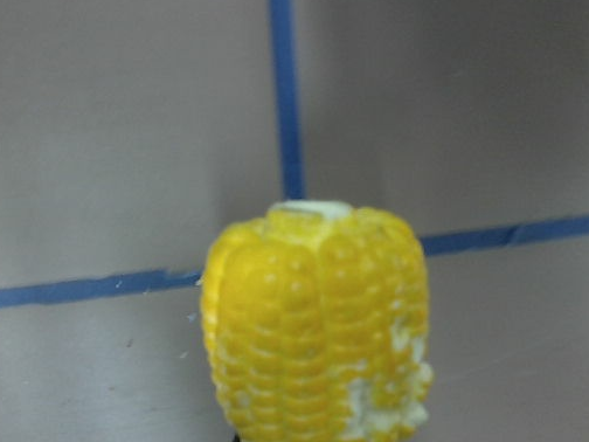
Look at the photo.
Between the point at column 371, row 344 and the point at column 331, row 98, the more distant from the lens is the point at column 331, row 98.
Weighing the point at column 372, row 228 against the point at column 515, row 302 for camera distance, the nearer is the point at column 372, row 228.
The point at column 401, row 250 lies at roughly 11.7 centimetres from the camera.
